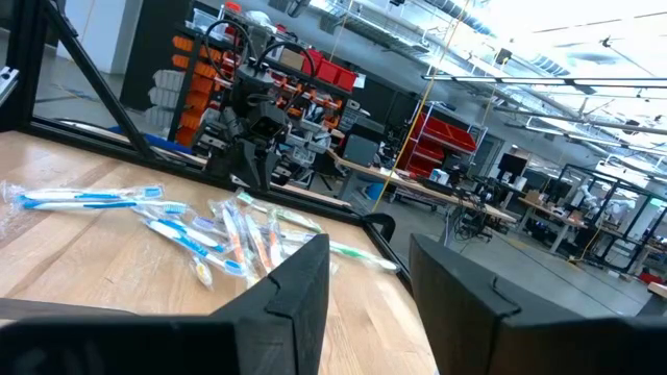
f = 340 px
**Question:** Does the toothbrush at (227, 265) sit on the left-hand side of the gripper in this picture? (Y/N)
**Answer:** Y

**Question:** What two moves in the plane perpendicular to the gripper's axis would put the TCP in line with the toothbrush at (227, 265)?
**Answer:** left by 15.0cm, then down by 18.9cm

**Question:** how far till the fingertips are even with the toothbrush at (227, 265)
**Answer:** 27.8cm

